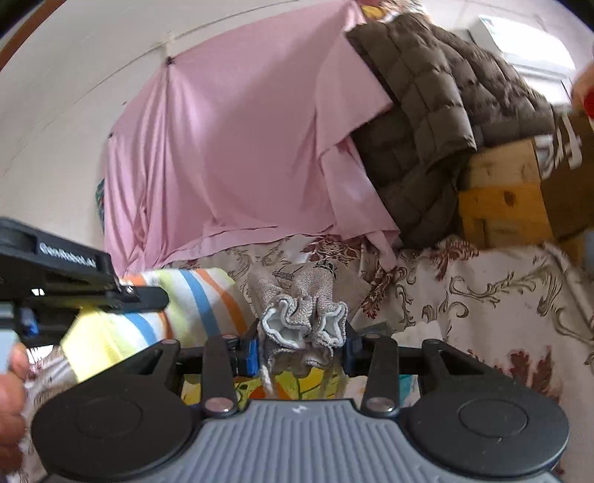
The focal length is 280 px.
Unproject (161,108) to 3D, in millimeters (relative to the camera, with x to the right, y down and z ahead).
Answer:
(-608, -651, 958)

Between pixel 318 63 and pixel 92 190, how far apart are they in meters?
1.224

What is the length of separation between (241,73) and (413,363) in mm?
1214

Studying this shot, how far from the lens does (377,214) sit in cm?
61.6

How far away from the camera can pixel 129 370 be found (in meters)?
0.066

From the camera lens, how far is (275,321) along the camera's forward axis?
11.8 centimetres

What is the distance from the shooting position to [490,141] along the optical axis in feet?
1.403

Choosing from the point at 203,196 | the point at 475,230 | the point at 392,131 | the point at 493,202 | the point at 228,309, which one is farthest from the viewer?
the point at 203,196

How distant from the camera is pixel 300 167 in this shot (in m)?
0.934

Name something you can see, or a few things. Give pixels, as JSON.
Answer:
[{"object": "bunched grey cloth", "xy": [302, 319]}]

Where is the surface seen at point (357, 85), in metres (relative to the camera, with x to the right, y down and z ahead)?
(0.144, -0.442, 0.596)

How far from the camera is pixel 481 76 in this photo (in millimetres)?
468

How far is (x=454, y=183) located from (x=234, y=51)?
1.063 meters

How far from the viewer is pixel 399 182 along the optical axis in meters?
0.601

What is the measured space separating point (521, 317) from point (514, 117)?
0.450 m

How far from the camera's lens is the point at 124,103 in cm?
100.2

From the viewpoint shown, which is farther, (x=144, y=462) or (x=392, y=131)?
(x=392, y=131)

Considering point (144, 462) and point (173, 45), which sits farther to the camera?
point (173, 45)
